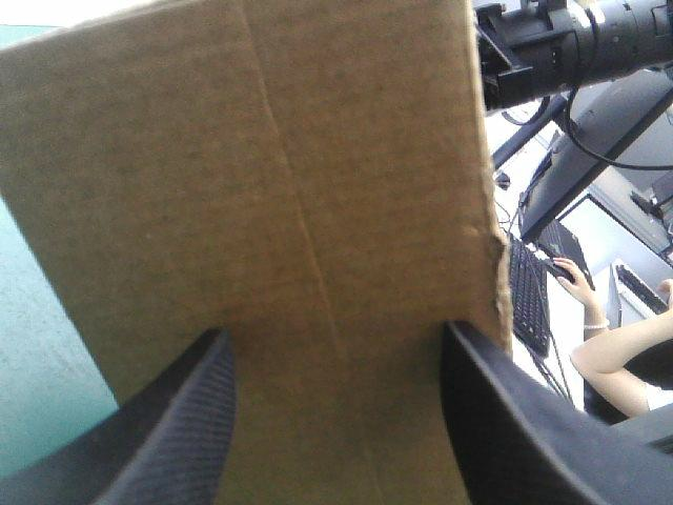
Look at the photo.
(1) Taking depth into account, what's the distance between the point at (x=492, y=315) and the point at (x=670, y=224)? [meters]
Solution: 2.971m
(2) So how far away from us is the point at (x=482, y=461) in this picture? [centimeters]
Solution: 9.3cm
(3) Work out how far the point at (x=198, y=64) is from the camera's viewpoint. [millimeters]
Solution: 97mm
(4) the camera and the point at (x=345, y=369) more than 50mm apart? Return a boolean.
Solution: True
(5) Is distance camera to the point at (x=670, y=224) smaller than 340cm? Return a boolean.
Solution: True
